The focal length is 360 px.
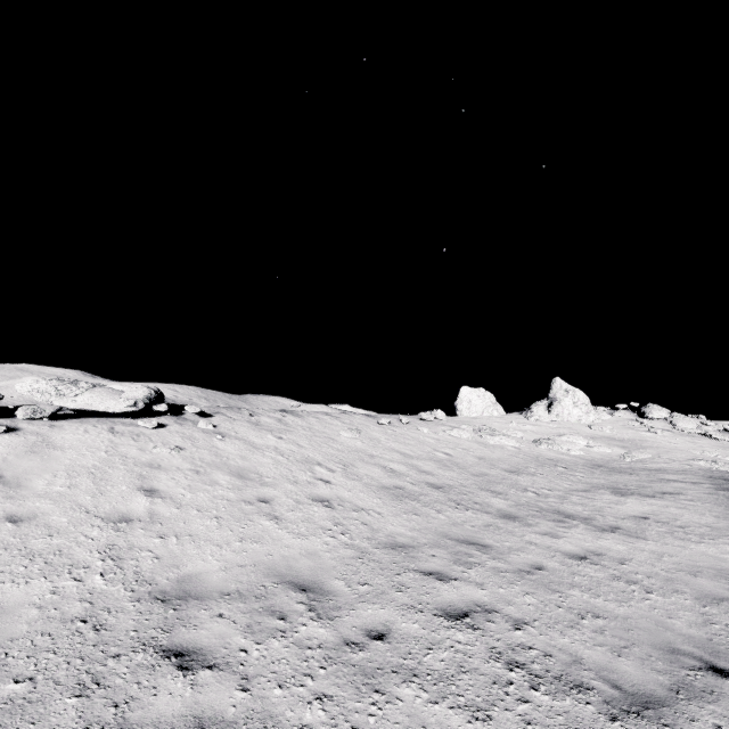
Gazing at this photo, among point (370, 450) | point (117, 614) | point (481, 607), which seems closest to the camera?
point (117, 614)

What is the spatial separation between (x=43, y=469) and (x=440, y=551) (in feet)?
26.7

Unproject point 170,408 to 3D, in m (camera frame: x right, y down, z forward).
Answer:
(-7.29, 1.65, 13.69)

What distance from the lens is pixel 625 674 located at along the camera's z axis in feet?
15.2

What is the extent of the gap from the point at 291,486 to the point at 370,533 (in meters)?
2.42

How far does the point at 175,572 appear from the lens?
18.3ft

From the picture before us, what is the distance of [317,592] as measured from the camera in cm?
558

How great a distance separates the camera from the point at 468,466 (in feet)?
45.1

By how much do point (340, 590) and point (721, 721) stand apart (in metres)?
4.66

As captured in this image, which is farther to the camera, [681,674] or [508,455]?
[508,455]

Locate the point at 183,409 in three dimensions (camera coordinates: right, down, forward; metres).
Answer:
(-6.91, 1.72, 13.95)

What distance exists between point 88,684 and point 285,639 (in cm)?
201

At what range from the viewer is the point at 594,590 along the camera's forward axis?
6652 mm

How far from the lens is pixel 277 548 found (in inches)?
264

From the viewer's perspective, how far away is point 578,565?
7.58m

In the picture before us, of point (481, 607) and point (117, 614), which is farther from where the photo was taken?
point (481, 607)

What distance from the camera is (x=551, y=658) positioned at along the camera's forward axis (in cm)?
480

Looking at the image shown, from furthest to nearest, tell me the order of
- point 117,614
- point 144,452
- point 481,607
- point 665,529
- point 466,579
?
1. point 665,529
2. point 144,452
3. point 466,579
4. point 481,607
5. point 117,614

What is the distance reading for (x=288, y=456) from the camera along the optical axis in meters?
11.1

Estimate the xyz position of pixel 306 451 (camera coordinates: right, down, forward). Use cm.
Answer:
(-188, 285, 1192)

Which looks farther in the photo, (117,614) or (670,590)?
(670,590)

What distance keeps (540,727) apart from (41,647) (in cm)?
532

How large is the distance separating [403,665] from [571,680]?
2068 millimetres
